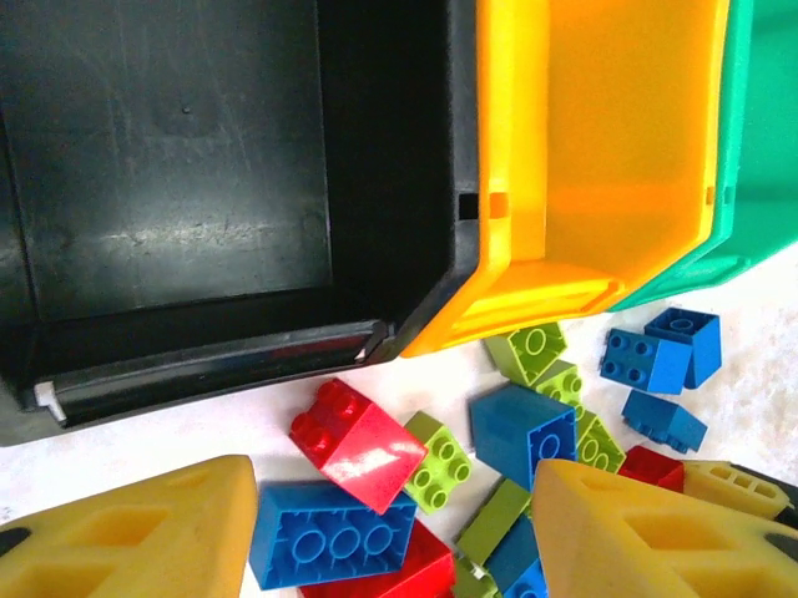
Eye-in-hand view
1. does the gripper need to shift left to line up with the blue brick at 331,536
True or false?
True.
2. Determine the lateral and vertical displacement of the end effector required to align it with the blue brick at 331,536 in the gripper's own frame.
Move the gripper 2.5 cm to the left and 9.4 cm down.
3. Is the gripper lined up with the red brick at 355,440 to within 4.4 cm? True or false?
False.
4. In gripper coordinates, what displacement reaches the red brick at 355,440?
The TCP reaches the red brick at 355,440 after a tool-frame translation of 1.4 cm to the left, 5.3 cm down and 7.1 cm forward.
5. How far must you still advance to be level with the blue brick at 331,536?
6.2 cm more.
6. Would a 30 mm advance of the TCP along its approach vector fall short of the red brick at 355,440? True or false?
True.
